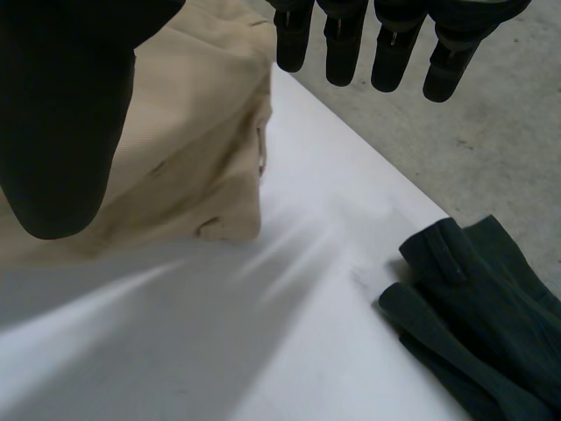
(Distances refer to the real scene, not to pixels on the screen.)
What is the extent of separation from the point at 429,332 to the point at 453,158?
42.4cm

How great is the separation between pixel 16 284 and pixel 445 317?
30.3 centimetres

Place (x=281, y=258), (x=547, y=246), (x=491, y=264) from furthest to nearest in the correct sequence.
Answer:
(x=547, y=246)
(x=491, y=264)
(x=281, y=258)

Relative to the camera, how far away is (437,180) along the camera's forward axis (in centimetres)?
62.8

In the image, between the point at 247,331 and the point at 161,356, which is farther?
the point at 247,331

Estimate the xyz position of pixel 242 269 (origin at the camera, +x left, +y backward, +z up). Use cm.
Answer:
(2.6, -25.3, -4.5)

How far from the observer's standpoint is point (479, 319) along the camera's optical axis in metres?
0.27

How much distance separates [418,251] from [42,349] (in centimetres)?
28.7

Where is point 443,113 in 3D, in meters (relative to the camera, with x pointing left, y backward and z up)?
(-0.285, -0.590, 0.162)

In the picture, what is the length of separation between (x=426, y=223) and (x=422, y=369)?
0.29 meters

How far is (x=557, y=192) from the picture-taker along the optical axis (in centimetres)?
54.7

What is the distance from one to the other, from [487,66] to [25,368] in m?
0.66

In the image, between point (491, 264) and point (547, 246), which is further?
point (547, 246)

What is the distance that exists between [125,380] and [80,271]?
0.208ft

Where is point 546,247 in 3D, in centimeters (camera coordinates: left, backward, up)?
(-45.4, -57.7, -6.8)

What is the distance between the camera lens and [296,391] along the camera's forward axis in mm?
207

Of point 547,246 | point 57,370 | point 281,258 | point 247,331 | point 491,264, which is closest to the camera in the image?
point 57,370

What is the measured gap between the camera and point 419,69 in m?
0.59

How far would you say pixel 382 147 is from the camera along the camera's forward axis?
0.66 m

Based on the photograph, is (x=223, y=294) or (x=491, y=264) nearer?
(x=223, y=294)

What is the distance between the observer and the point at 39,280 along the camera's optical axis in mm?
172

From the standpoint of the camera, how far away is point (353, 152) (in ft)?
1.89

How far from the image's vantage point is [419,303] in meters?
0.29
